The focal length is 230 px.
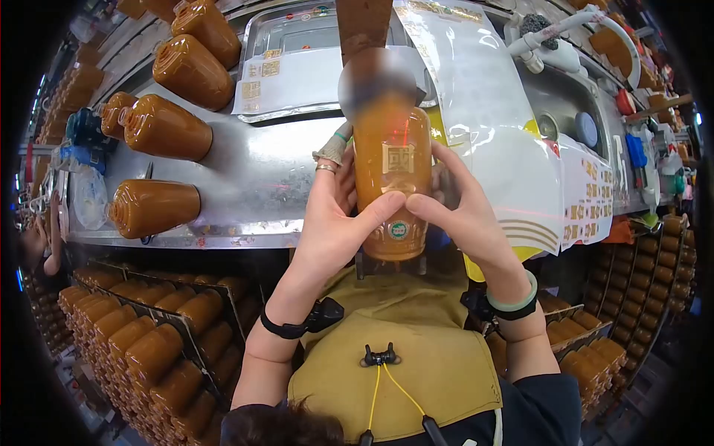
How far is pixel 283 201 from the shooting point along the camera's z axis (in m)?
0.341

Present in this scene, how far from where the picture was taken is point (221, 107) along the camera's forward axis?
0.317 metres

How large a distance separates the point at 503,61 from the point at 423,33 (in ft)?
0.566

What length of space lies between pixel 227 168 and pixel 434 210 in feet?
1.113

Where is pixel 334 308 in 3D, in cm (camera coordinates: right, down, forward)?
(-4.1, 12.7, 29.3)

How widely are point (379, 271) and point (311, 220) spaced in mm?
168

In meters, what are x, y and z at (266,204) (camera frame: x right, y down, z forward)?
(-0.155, -0.019, 0.341)

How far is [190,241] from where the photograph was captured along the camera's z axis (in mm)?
340

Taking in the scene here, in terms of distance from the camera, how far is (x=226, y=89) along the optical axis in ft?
0.986

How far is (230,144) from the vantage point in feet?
1.103

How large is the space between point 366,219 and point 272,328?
0.642ft

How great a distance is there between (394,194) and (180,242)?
16.34 inches

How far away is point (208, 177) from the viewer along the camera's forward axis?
34.0cm

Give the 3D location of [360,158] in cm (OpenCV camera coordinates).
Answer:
(-0.4, -5.9, 23.0)

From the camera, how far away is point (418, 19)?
0.938 feet

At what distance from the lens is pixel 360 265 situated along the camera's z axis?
1.034 feet

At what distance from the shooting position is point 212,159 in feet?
1.105

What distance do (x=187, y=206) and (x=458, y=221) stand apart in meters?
0.427
